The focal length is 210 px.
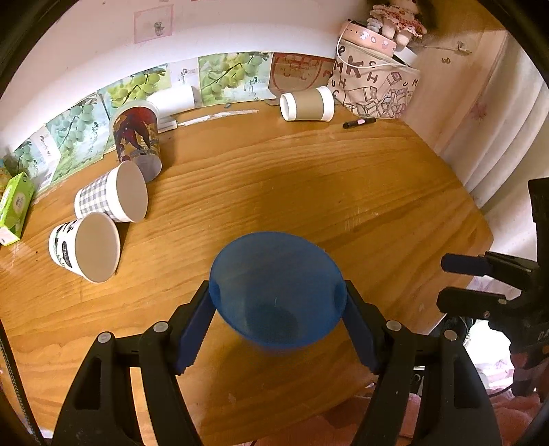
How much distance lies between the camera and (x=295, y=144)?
1.031 ft

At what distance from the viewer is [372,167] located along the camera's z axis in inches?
12.32

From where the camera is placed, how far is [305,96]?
30.6 cm

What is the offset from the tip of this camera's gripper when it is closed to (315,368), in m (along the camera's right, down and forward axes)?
(0.039, 0.097, 0.034)

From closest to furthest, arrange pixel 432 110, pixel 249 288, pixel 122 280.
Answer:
pixel 249 288, pixel 122 280, pixel 432 110

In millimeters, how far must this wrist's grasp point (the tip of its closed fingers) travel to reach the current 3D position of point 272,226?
111

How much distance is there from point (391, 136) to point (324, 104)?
0.190m

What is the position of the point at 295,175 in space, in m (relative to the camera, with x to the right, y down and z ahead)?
(0.029, -0.073, 0.279)

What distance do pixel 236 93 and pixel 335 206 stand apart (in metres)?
0.336

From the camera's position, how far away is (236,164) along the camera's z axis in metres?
0.277

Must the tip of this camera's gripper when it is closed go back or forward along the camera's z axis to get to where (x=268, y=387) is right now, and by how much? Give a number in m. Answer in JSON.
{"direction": "forward", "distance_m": 0.021}

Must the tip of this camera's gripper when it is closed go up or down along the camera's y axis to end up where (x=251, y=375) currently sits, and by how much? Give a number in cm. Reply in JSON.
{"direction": "down", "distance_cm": 9.7}

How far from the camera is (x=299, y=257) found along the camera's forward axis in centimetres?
10.7

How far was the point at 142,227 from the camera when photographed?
214mm

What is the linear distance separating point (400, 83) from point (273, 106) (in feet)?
0.989

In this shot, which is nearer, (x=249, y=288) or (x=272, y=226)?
(x=249, y=288)

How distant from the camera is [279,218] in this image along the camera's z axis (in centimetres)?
24.2

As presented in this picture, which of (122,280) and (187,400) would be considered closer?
(187,400)

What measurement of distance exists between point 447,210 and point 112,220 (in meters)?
0.516

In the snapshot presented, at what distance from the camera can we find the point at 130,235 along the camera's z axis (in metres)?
0.207

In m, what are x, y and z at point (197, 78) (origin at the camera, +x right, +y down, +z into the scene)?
(-0.155, -0.303, 0.322)

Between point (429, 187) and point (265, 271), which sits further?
point (429, 187)

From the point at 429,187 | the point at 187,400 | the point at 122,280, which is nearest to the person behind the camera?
the point at 187,400

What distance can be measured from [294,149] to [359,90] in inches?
9.34

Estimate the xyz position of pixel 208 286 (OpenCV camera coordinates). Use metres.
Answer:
(-0.033, 0.028, 0.098)

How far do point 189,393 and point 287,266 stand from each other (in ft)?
0.528

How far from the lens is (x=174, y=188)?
24.7cm
